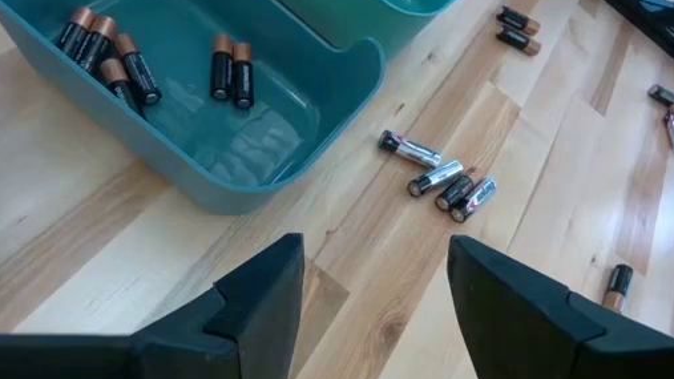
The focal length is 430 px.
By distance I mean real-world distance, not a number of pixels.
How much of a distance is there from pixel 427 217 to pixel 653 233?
0.257 metres

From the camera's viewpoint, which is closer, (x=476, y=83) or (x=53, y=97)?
(x=53, y=97)

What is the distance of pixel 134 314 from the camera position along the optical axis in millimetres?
233

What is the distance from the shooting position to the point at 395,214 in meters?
0.317

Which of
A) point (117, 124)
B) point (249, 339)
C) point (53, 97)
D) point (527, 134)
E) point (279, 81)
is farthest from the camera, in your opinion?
point (527, 134)

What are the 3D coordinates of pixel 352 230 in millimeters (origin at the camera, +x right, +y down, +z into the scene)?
(11, 28, 300)

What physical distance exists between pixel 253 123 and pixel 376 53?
98 mm

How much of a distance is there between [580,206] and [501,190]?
8.9 centimetres

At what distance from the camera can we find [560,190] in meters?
0.391

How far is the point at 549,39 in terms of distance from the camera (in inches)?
19.07

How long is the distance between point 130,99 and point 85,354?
265mm

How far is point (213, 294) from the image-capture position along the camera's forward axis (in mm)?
73

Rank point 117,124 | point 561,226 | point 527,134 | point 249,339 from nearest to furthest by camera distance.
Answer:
1. point 249,339
2. point 117,124
3. point 561,226
4. point 527,134

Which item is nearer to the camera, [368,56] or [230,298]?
[230,298]

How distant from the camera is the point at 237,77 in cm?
29.8

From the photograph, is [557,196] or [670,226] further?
[670,226]

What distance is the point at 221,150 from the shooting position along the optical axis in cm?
28.4

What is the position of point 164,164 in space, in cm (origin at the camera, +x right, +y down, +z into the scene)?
(-9.4, -1.4, 23.4)

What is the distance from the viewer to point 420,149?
1.100ft

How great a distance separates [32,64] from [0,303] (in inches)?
5.20

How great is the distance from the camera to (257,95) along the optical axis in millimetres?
311

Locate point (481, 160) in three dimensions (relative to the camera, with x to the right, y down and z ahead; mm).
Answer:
(125, -25, 370)

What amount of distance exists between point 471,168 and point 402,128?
0.069m
